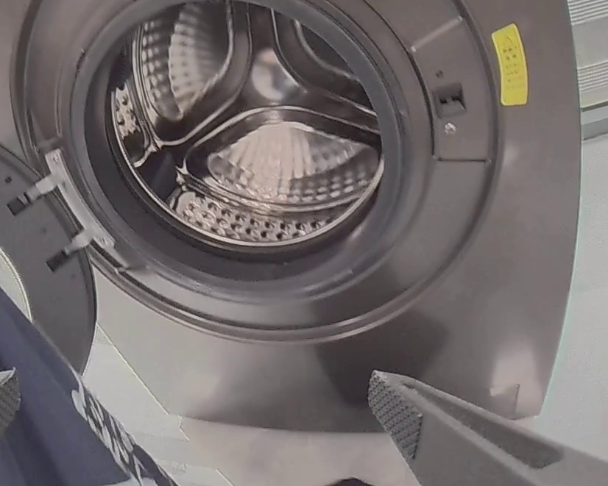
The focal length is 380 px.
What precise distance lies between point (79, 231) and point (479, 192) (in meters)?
0.41

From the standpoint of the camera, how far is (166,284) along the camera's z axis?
444 mm

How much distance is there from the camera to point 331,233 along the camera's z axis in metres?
0.43

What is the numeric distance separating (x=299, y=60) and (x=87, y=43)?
1.094ft

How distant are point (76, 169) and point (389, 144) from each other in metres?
0.32

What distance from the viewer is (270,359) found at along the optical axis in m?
0.48

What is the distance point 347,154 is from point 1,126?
510 mm

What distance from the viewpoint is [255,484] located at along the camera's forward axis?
547 millimetres

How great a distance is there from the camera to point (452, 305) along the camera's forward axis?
0.39 metres

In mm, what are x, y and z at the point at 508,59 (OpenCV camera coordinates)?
(149, -119, 244)

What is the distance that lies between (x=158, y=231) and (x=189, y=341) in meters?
0.16

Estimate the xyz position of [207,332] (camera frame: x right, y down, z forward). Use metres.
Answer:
(-0.115, 0.114, 0.465)

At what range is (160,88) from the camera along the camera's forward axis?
0.59 meters

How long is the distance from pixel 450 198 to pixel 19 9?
0.42m

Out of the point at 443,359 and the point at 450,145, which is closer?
the point at 450,145

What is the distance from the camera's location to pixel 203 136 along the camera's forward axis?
2.074 feet

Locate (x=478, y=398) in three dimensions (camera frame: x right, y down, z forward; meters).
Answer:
(0.225, 0.195, 0.477)

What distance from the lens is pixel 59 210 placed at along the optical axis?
0.36 metres

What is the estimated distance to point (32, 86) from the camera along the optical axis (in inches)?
11.73

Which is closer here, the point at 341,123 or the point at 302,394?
the point at 302,394

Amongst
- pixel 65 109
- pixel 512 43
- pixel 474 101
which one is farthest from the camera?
pixel 65 109

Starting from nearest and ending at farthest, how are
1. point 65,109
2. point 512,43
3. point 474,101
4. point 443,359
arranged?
point 512,43 → point 474,101 → point 65,109 → point 443,359

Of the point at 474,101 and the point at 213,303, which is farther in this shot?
the point at 213,303
